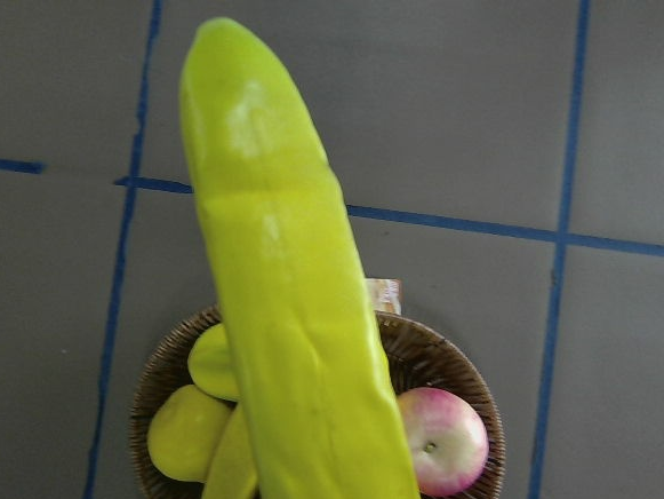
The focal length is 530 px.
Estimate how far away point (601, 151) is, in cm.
48.9
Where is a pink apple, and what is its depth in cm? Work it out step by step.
Location: (444, 429)
Edge pixels: (435, 388), (460, 491)
Span in the image = sqrt((460 - 435)^2 + (491 - 388)^2) = 106 px
Real span ≈ 7.9 cm
Depth = focal length * real span / span in the image = 530 * 7.9 / 106 = 39.5 cm
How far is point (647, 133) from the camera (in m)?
0.488
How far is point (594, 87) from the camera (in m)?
0.492
